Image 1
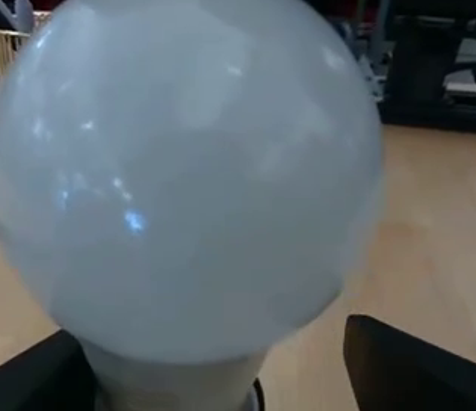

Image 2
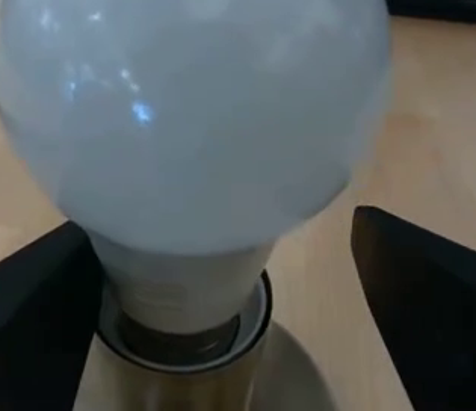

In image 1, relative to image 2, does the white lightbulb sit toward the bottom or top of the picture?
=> Bottom.
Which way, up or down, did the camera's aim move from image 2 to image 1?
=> Up.
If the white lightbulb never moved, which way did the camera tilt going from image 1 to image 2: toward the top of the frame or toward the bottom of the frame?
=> Toward the bottom of the frame.
